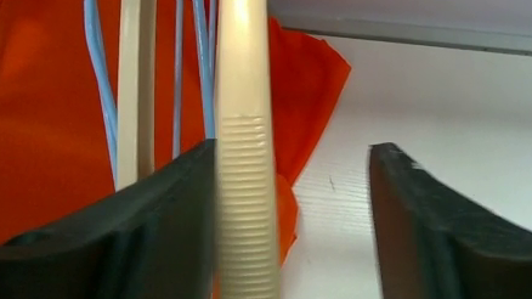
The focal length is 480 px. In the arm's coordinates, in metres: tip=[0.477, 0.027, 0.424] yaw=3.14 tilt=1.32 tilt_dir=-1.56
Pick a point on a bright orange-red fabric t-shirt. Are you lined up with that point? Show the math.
Bright orange-red fabric t-shirt: at (18, 142)
Spot straight below the gripper: (336, 270)
Offset right in the picture ≈ -0.112 m
Offset up in the picture ≈ 0.014 m
Picture right, in the arm's axes = (cos(yaw), sin(yaw)) = (cos(3.14), sin(3.14)) = (-1.000, 0.002)
Picture up, in the arm's axes = (-sin(yaw), cos(yaw)) = (-0.002, -1.000)
Move = offset right · picture right + offset up · picture up = -0.112 · (-1.000, 0.002) + 0.014 · (-0.002, -1.000) = (0.112, -0.014) m
Target = tip + move = (0.477, 0.027) + (0.112, -0.014) = (0.589, 0.013) m
Distance to move = √(0.112² + (-0.014)²) = 0.113 m
Lined up (within 0.02 m)? 0.113 ≥ 0.02, so no
